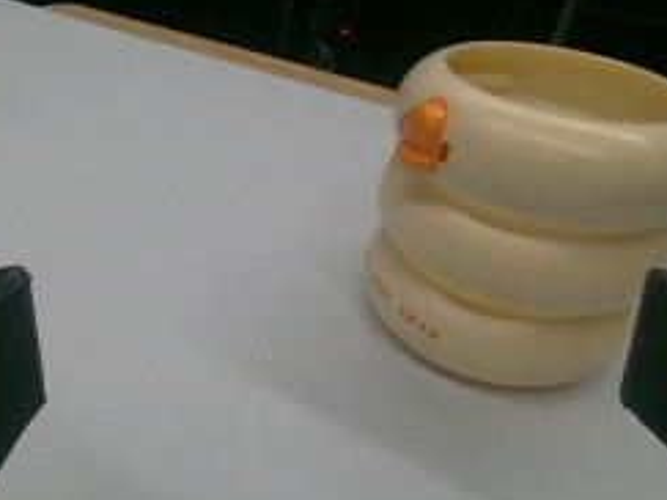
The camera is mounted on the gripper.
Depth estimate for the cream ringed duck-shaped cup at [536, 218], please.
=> Its depth is about 17.7 cm.
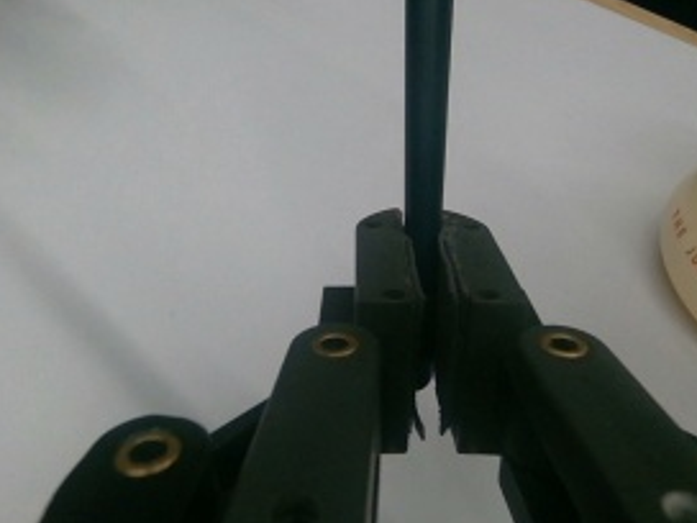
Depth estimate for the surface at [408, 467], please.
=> Its depth is about 13.0 cm.
